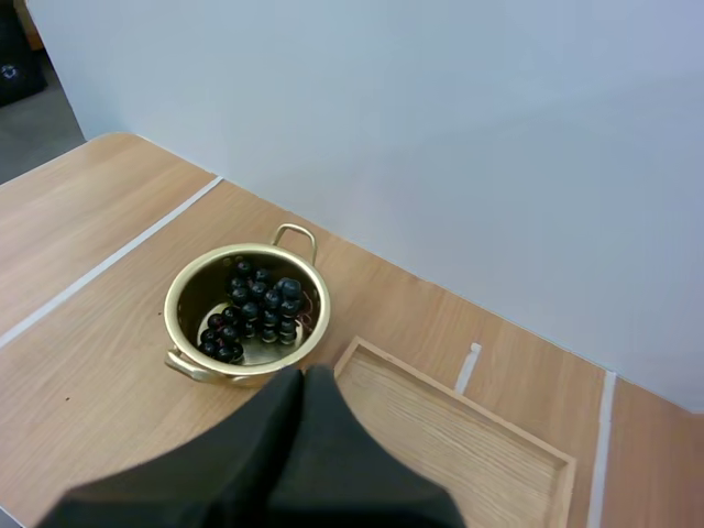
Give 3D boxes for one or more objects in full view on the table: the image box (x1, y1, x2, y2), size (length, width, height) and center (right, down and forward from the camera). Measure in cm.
gold metal pot: [164, 223, 330, 386], [15.8, 15.8, 8.5], [-10.8, 6.0, 45.3] cm

